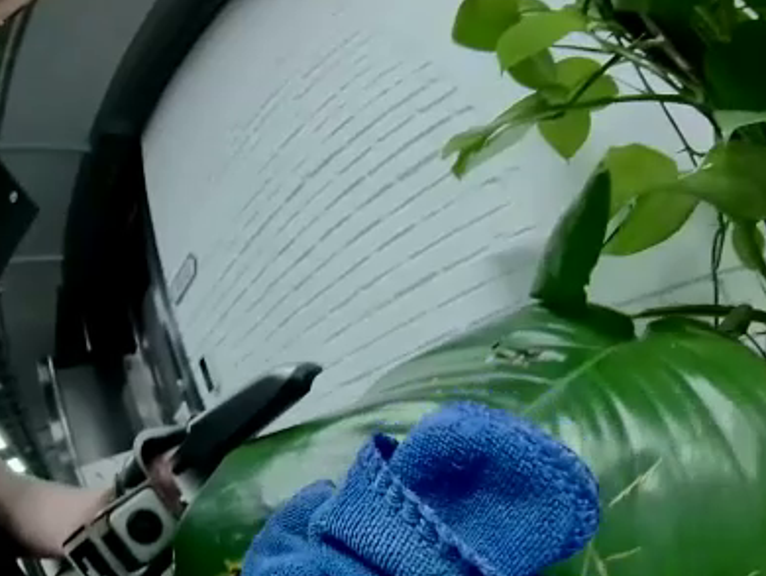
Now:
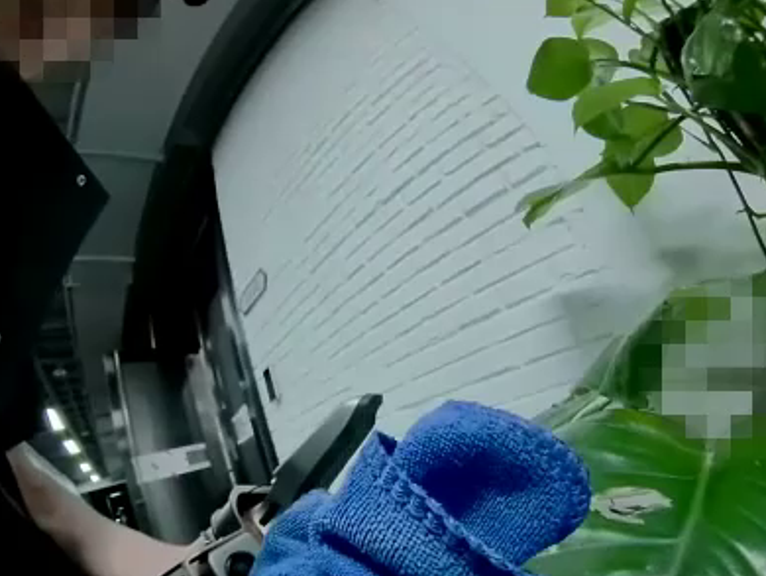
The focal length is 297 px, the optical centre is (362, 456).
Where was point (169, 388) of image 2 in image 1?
[108, 392]
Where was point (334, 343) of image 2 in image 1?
[269, 323]
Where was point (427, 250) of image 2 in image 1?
[358, 218]
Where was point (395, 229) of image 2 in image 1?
[326, 199]
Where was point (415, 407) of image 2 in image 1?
[357, 382]
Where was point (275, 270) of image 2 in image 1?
[206, 253]
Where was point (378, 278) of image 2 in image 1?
[310, 251]
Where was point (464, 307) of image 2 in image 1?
[399, 274]
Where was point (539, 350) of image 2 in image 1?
[478, 312]
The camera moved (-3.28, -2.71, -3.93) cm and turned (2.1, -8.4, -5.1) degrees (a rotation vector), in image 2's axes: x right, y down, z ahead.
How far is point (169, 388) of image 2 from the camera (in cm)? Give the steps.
In image 1: (108, 392)
Lens distortion: too large to triangulate
Depth ≈ 288.3 cm
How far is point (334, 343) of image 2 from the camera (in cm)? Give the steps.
In image 1: (269, 323)
Lens distortion: too large to triangulate
Depth ≈ 101.2 cm
